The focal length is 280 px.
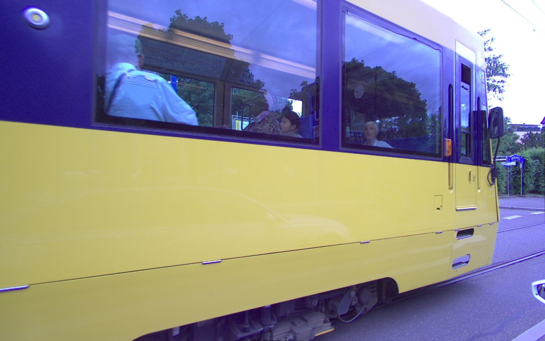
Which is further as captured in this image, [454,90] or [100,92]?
[454,90]

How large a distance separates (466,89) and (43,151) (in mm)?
4117

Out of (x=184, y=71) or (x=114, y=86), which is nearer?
(x=114, y=86)

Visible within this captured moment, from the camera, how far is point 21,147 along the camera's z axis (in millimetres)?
1133

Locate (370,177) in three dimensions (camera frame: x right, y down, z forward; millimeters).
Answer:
(842, 38, 2446)

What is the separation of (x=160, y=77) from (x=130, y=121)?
0.30 metres

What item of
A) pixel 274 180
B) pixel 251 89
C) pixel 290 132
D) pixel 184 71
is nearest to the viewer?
pixel 184 71

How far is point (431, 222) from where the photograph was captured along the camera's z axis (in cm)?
289

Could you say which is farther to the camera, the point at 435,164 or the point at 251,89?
the point at 435,164

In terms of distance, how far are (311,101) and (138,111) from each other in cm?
119

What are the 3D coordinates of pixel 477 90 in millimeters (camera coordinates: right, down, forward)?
(2467, -958, 3404)

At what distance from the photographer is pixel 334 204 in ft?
7.36

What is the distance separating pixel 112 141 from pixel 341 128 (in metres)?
1.52

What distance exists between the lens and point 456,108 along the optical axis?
3.18 m

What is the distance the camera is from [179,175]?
5.03 ft

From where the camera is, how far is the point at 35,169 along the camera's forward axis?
116 cm

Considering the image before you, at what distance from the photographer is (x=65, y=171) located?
122cm

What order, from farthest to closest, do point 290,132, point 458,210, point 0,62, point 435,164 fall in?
point 458,210 → point 435,164 → point 290,132 → point 0,62

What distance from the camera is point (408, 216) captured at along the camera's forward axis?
106 inches

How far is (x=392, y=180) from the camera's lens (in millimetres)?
2591

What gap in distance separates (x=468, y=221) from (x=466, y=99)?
1.41 m

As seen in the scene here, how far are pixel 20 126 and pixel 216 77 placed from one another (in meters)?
0.91

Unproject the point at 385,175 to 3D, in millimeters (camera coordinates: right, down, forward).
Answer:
(1019, 22, 2560)
